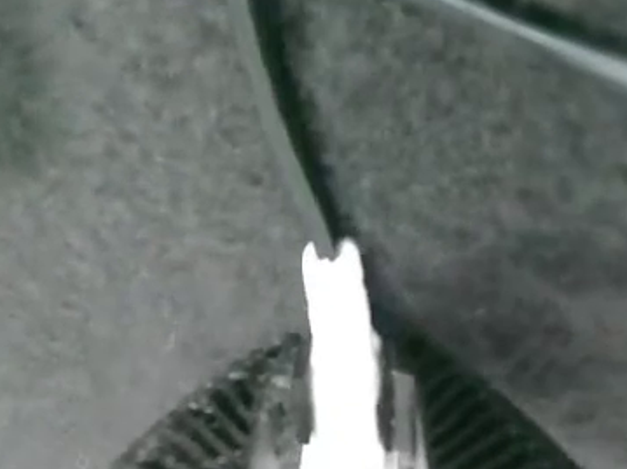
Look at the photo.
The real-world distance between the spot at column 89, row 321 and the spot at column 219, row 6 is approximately 7 centimeters.
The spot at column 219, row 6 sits 9 centimeters from the camera.
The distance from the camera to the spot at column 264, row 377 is 11 centimeters.
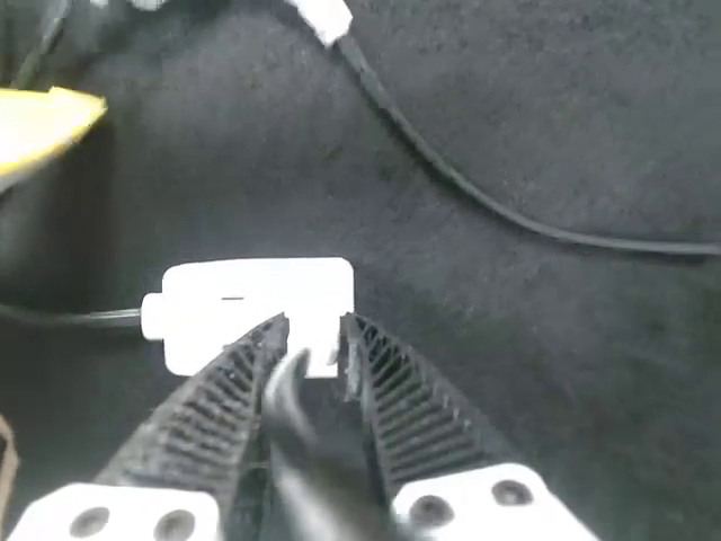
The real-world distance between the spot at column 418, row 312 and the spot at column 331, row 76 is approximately 7 centimeters.
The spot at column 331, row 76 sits 14 centimeters from the camera.
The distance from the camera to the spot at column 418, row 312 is 14 centimeters.
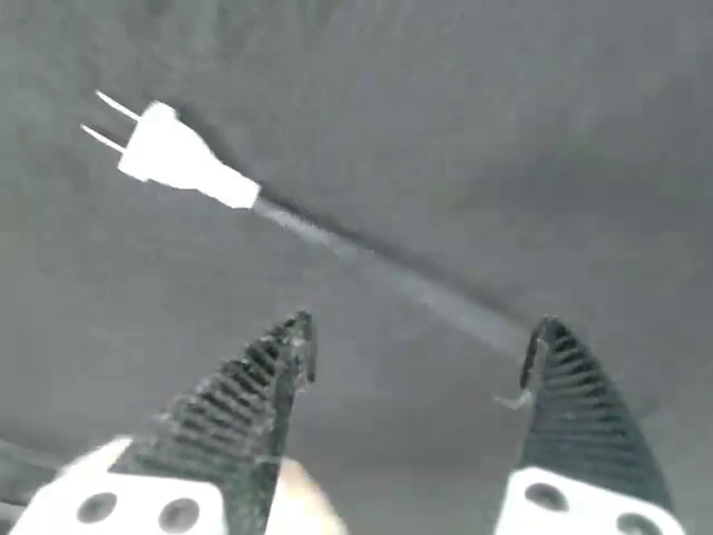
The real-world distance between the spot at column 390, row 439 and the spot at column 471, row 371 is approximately 5 centimeters.
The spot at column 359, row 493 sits 25 centimeters from the camera.
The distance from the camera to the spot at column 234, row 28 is 15 centimeters.
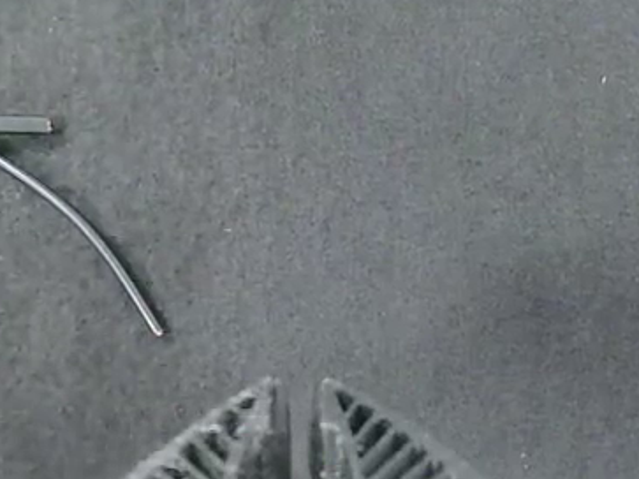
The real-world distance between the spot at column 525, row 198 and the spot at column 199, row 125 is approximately 9 centimeters.
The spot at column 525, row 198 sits 21 centimeters from the camera.
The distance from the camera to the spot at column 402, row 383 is 21 centimeters.
